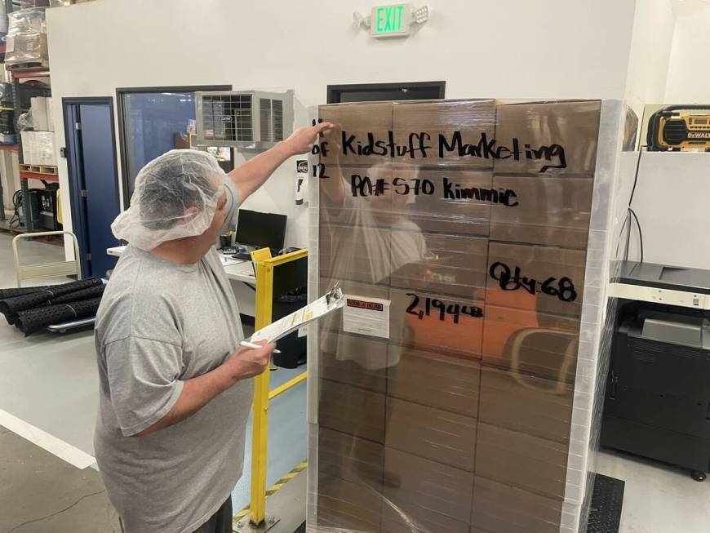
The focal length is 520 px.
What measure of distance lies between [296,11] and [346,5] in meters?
0.48

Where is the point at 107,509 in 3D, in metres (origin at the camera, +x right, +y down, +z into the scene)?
(-1.14, 1.12, 2.38)

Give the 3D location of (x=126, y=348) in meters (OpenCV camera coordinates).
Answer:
(-0.52, 0.18, 1.17)

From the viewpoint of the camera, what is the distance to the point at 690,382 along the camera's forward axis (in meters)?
2.62

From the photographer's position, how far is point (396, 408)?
5.27 ft

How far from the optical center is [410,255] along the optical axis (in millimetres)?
1500

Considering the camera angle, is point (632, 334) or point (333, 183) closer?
point (333, 183)

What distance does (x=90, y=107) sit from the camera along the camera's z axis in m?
5.84

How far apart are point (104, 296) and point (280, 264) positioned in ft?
3.16

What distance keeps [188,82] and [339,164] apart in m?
3.70

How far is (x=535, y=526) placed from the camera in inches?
57.4

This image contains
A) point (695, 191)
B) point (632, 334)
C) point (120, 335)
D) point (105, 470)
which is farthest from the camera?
point (695, 191)

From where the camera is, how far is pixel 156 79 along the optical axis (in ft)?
16.2

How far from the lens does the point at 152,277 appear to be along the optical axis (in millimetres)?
1244

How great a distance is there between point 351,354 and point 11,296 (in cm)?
422

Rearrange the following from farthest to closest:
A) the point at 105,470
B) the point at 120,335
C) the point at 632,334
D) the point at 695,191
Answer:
the point at 695,191
the point at 632,334
the point at 105,470
the point at 120,335

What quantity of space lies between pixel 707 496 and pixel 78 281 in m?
5.15

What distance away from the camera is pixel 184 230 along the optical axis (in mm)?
1301

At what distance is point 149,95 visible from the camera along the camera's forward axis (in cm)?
538

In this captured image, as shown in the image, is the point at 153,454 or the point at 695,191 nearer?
the point at 153,454

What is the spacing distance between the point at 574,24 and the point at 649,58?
27.7 inches

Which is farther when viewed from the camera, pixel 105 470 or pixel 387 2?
pixel 387 2

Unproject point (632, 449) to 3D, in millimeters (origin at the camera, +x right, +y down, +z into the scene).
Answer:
(1526, 1004, 2846)
